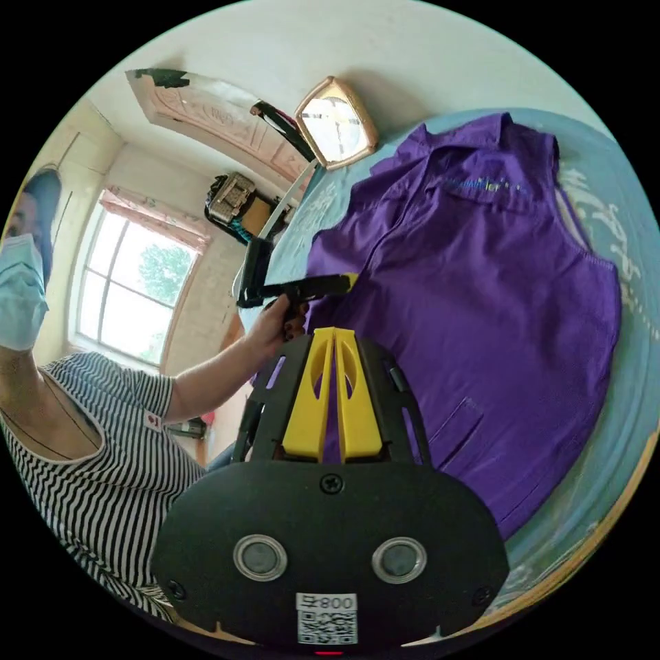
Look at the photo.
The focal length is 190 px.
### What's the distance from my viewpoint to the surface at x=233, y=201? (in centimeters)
185.1

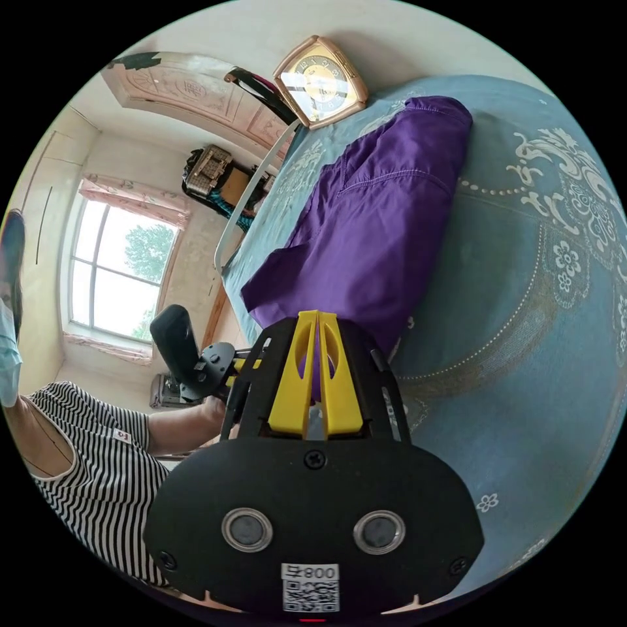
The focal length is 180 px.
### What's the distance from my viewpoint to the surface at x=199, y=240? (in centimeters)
264.7

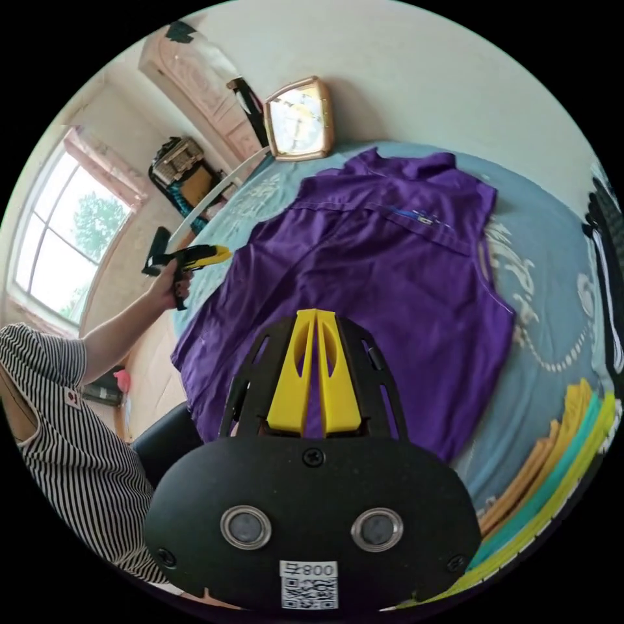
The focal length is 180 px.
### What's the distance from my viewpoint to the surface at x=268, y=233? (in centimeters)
53.0

